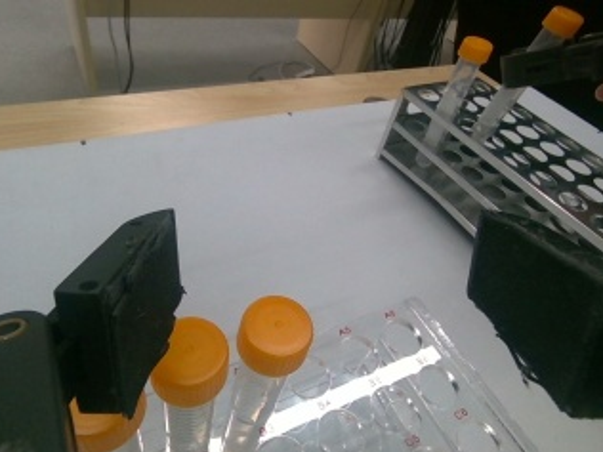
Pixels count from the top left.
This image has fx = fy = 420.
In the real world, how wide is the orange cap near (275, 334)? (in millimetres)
19 mm wide.
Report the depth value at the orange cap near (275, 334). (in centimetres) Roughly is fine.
Its depth is about 11 cm.
